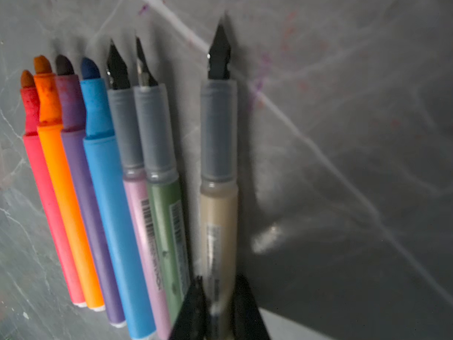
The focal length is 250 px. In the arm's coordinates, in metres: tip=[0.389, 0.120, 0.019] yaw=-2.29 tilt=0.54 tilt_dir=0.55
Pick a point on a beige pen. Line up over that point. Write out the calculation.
Beige pen: at (218, 210)
Spot straight below the gripper: (223, 276)
Offset right in the picture ≈ 0.005 m, after correcting for the viewing angle (in raw pixels, the point is left of the landing spot)
Offset up in the picture ≈ 0.037 m
Picture right, in the arm's axes = (cos(yaw), sin(yaw)) = (cos(-2.29), sin(-2.29)) = (-0.659, -0.752)
Picture up, in the arm's axes = (-sin(yaw), cos(yaw)) = (0.752, -0.659)
Move = offset right × picture right + offset up × picture up = 0.005 × (-0.659, -0.752) + 0.037 × (0.752, -0.659) = (0.025, -0.028) m
Goal = tip + move = (0.389, 0.120) + (0.025, -0.028) = (0.414, 0.092) m
Distance to move = √(0.025² + (-0.028)²) = 0.038 m
Lined up already (within 0.02 m)? 0.038 ≥ 0.02, so no
